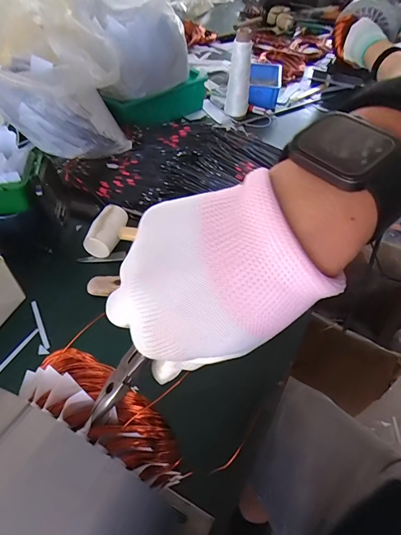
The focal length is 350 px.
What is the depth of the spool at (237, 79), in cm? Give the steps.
Opposite edges: (247, 27), (234, 118)
Actual size ≈ 20.5 cm
Apparent size = √((247 - 234)² + (118 - 27)²) = 92 px
Depth = focal length × actual size / apparent size = 350 × 20.5 / 92 = 78.0 cm
